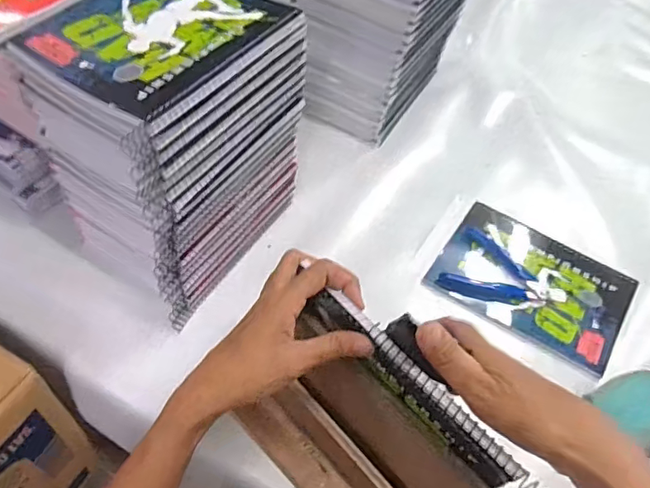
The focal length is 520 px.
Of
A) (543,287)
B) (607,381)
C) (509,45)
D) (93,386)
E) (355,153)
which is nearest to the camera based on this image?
(93,386)

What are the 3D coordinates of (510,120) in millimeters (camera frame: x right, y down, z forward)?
(248, -163, 781)

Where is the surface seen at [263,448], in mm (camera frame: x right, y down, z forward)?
(-56, 184, 443)

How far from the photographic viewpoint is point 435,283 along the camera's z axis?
0.585 metres

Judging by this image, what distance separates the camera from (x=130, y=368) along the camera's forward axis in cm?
47.4

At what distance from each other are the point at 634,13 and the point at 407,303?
0.762 metres

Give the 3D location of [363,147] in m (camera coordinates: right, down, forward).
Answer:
(0.045, -0.121, 0.705)

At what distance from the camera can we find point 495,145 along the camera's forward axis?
746mm

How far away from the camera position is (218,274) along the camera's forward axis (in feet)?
1.763

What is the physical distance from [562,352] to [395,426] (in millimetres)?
236

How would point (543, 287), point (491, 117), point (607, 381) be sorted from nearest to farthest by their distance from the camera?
point (607, 381) → point (543, 287) → point (491, 117)

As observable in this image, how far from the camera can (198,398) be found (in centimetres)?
33.0

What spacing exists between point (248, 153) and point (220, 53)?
90 mm

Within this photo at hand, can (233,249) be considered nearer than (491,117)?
Yes

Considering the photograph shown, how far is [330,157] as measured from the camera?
0.683 metres

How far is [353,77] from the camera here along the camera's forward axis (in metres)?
0.665

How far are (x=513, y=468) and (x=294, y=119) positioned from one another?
37.0cm

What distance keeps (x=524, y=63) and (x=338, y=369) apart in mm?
644

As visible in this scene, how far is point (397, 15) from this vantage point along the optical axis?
0.588 metres

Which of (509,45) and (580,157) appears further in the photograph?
(509,45)

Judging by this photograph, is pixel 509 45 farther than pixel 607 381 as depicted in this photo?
Yes

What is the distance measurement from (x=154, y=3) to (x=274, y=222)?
24.9cm

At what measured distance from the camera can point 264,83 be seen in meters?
0.459
